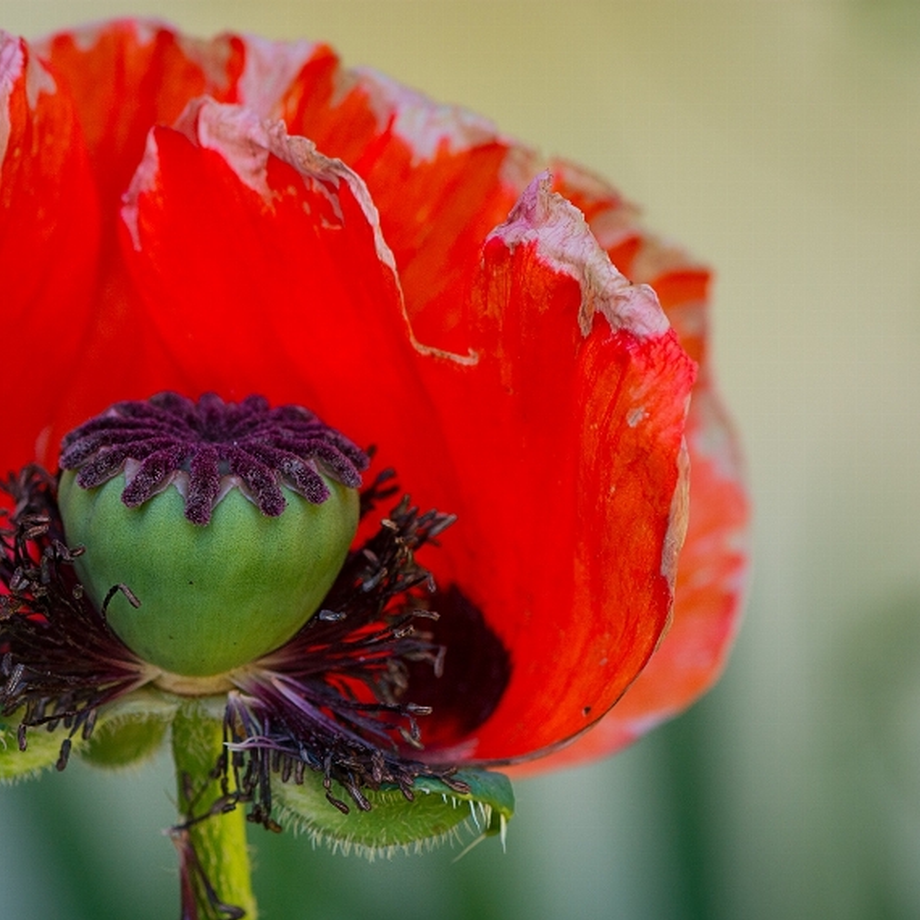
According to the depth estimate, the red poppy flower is 6 inches from the camera.
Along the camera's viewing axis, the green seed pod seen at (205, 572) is 5 inches out.
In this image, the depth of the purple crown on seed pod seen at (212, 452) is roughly 5 inches.
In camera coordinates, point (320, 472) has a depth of 5 inches.
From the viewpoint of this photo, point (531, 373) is 5 inches away.
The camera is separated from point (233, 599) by 5 inches.
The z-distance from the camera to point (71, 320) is 6 inches.
